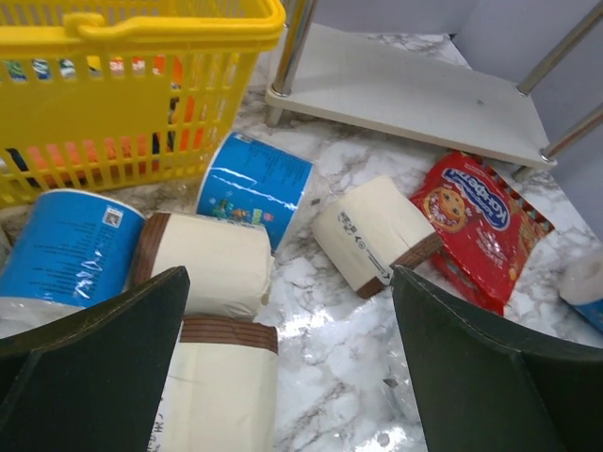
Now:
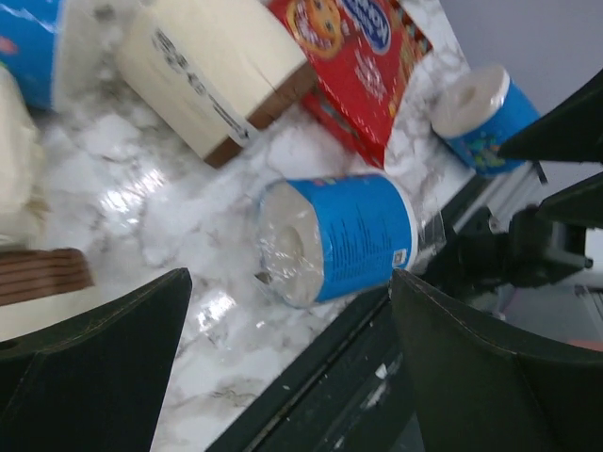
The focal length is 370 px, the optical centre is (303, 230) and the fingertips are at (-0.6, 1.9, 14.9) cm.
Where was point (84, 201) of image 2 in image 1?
[276, 308]
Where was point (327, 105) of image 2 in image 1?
[452, 265]
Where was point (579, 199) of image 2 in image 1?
out of view
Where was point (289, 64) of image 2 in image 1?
[422, 234]
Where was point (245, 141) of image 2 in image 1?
[387, 280]
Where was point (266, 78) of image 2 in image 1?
[405, 242]
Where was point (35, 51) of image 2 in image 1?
[280, 220]
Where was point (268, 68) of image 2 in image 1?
[408, 236]
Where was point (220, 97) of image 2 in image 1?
[374, 251]
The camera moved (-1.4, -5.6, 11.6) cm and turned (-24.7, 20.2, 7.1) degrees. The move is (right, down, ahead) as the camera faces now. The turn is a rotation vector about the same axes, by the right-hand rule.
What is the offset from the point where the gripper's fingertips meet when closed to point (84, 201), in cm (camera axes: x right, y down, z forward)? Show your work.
Same point in image 1: (276, 308)
Lens distortion: small
Without the rotation = (276, 308) rotated by (24.7, -20.2, -7.1) degrees = (134, 156)
Disparity in x = 134 − 84 = 50 px
Pixels from centre = 134 − 303 = -169 px
Depth = (focal length × move right − pixels from centre × move ahead) / disparity = (370 × (-1.4) − (-169) × 11.6) / 50 = (-518 − (-1960.4)) / 50 = 1442.4 / 50 = 28.8 cm
Right of the camera ≈ -17.3 cm
Down from the camera ≈ -2.3 cm
Offset = (right, down, depth) − fingertips = (-17.3, -2.3, 28.8) − (-0.6, 1.9, 14.9) = (-16.7, -4.2, 13.9) cm
Would the fingertips close on that exact spot? no
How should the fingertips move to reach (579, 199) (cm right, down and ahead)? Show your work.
Same point in image 1: out of view, so can't triangulate
Depth by eye ≈ 20.1 cm
Right of the camera ≈ 15.2 cm
Down from the camera ≈ -1.7 cm
Offset = (right, down, depth) − fingertips = (15.2, -1.7, 20.1) − (-0.6, 1.9, 14.9) = (15.8, -3.6, 5.2) cm
Would the fingertips close on that exact spot? no
